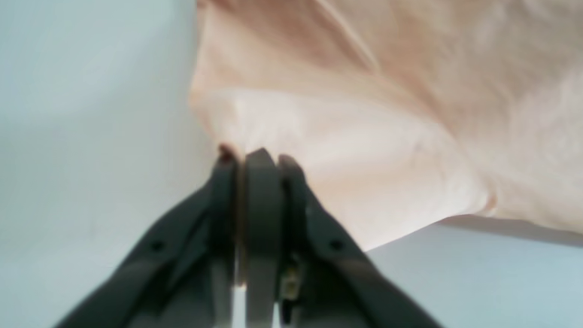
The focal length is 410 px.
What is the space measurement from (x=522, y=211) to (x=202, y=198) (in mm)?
207

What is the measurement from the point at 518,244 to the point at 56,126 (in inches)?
10.87

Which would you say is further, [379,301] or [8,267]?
[8,267]

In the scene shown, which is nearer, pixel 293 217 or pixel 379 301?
pixel 379 301

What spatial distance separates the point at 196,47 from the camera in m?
0.25

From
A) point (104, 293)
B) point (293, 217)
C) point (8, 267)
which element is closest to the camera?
point (104, 293)

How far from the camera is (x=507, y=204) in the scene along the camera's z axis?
23.9 centimetres

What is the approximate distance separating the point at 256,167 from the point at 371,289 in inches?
1.80

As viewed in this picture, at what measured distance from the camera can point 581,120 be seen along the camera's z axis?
0.24 m

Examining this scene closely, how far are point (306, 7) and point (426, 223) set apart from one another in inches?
5.25

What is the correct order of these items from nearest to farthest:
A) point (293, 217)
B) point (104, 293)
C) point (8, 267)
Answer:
1. point (104, 293)
2. point (293, 217)
3. point (8, 267)

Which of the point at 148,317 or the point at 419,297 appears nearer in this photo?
the point at 148,317

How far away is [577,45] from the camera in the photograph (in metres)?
0.25

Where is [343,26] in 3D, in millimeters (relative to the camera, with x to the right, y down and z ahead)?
(27, -73, 234)

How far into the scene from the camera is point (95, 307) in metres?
0.06

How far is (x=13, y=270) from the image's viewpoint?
0.674ft

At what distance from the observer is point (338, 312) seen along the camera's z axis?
76 mm

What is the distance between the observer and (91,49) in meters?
0.24

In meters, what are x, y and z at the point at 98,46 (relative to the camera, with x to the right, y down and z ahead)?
(-0.116, -0.070, 0.243)

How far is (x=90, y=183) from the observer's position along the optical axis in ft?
0.73

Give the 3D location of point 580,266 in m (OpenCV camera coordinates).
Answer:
(0.167, 0.060, 0.247)

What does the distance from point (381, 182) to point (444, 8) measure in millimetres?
107

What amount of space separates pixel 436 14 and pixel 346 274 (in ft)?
0.69
